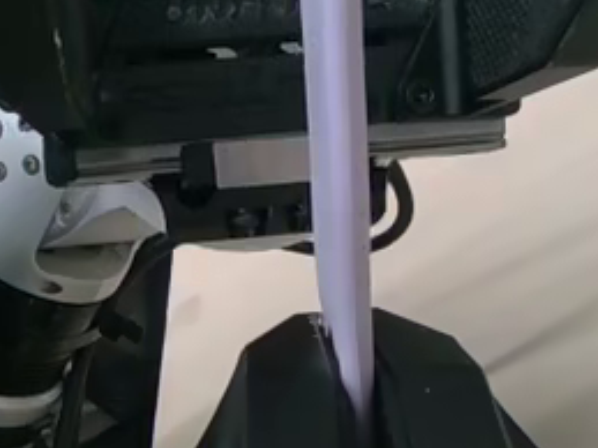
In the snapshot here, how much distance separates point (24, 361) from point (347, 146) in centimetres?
25.0

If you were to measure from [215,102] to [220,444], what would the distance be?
0.07 m

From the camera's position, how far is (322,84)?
74 mm

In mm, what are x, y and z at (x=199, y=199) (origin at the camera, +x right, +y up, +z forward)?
(-16, 4, 146)

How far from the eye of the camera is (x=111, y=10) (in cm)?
13.1

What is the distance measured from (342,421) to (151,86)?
7.5cm

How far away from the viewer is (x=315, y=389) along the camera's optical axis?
0.237 feet

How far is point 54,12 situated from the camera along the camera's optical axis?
10.6 cm

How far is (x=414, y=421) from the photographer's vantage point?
2.74 inches

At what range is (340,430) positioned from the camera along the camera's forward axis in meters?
0.07

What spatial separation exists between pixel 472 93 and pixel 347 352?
6.3 cm

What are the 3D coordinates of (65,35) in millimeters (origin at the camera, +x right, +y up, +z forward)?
(-28, 23, 109)

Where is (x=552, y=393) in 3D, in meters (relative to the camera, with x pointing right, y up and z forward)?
(0.081, -0.055, 0.294)

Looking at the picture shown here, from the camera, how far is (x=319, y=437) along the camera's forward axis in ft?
0.22

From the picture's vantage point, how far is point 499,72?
11.9cm

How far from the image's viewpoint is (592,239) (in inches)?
14.02

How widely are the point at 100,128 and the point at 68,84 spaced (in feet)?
0.05
